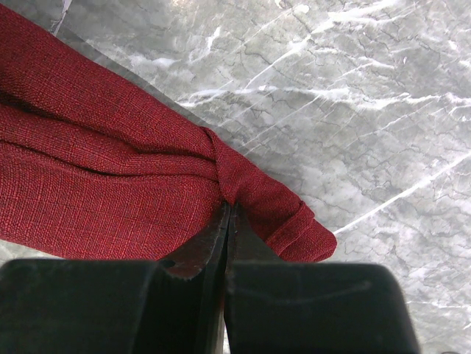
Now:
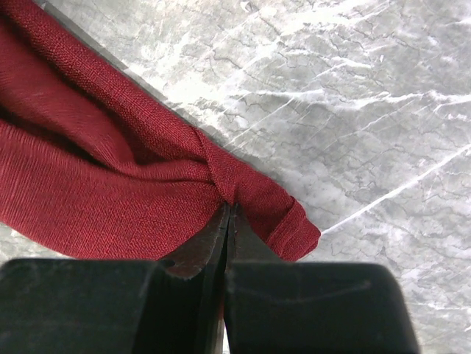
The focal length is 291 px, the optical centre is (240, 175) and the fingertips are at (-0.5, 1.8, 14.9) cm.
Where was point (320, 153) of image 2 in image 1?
[341, 152]
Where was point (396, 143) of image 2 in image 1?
[412, 143]
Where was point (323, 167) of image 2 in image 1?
[342, 165]
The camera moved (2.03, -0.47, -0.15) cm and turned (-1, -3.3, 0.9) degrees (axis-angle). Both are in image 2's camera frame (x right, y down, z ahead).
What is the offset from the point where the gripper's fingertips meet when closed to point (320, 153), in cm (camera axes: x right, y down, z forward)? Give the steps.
In image 1: (341, 152)
Lens distortion: small
With the camera's turn undone = (341, 152) rotated by (1, 3.3, -0.9) degrees = (360, 145)
Parallax in x = 360 - 320 = 40 px
Pixels from centre = 360 - 240 = 120 px
Depth = (focal length · move right - pixels from centre · move ahead) / parallax = (291 · 2.03 - 120 · (-0.15)) / 40 = (590.73 - (-18)) / 40 = 608.73 / 40 = 15.2 cm
Right of the camera = (x - centre x) · depth / focal length = (320 - 240) · 15.2 / 291 = 4.2 cm
Down from the camera = (y - centre y) · depth / focal length = (153 - 175) · 15.2 / 291 = -1.1 cm
Offset = (right, down, depth) - fingertips = (4.2, -1.1, 15.2) - (-0.5, 1.8, 14.9) = (4.7, -2.9, 0.3) cm
Between the fingers? no
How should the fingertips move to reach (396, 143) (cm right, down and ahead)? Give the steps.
In image 1: (412, 143)
Lens distortion: small
With the camera's turn undone = (412, 143) rotated by (1, 3.3, -0.9) degrees = (435, 134)
Parallax in x = 435 - 396 = 39 px
Pixels from centre = 435 - 240 = 195 px
Depth = (focal length · move right - pixels from centre · move ahead) / parallax = (291 · 2.03 - 195 · (-0.15)) / 39 = (590.73 - (-29.25)) / 39 = 619.98 / 39 = 15.9 cm
Right of the camera = (x - centre x) · depth / focal length = (396 - 240) · 15.9 / 291 = 8.5 cm
Down from the camera = (y - centre y) · depth / focal length = (143 - 175) · 15.9 / 291 = -1.7 cm
Offset = (right, down, depth) - fingertips = (8.5, -1.7, 15.9) - (-0.5, 1.8, 14.9) = (9.0, -3.5, 1.0) cm
Between the fingers? no
